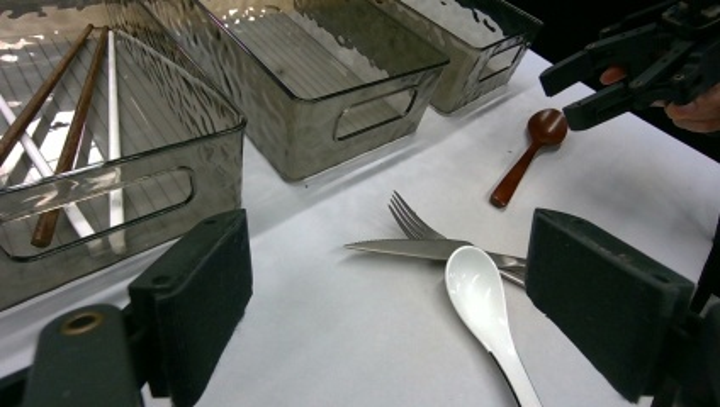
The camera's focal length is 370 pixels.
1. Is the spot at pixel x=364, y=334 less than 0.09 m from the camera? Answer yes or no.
No
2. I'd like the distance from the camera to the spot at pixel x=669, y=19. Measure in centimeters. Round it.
27 cm
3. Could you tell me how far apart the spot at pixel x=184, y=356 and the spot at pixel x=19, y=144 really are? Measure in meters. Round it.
0.27 m
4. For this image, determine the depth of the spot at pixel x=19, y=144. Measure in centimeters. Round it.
24 cm
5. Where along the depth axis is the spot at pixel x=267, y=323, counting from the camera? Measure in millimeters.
210 mm
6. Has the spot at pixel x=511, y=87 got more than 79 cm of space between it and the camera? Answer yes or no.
No
